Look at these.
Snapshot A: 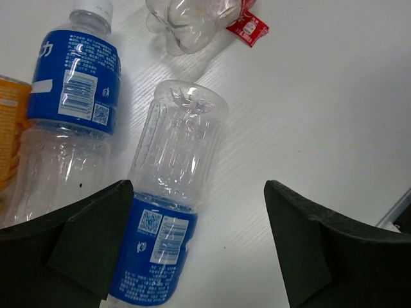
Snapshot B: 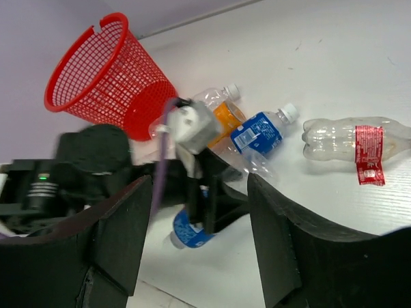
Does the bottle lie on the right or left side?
right
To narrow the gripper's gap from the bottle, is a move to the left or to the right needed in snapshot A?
left
